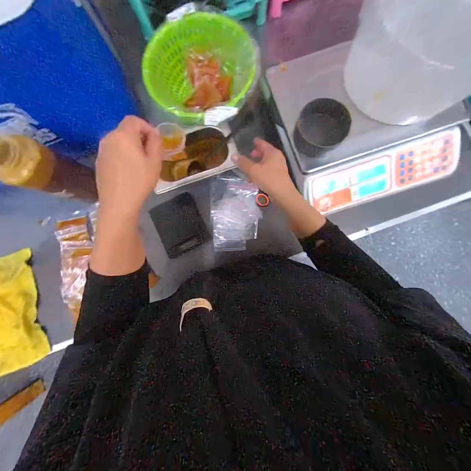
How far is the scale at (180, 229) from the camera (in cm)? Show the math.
Endpoints: (168, 199), (192, 250)
True size ≈ 12.9 cm
Size in pixels = √((192 - 168)² + (250 - 199)²) = 56 px
Focal length ≈ 230 px
Distance from the camera = focal length · true size / size in pixels = 230 · 12.9 / 56 = 53.0 cm
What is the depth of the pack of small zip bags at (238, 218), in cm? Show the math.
Endpoints: (235, 175), (235, 251)
True size ≈ 17.7 cm
Size in pixels = 251 - 175 = 76 px
Distance from the camera = focal length · true size / size in pixels = 230 · 17.7 / 76 = 53.6 cm
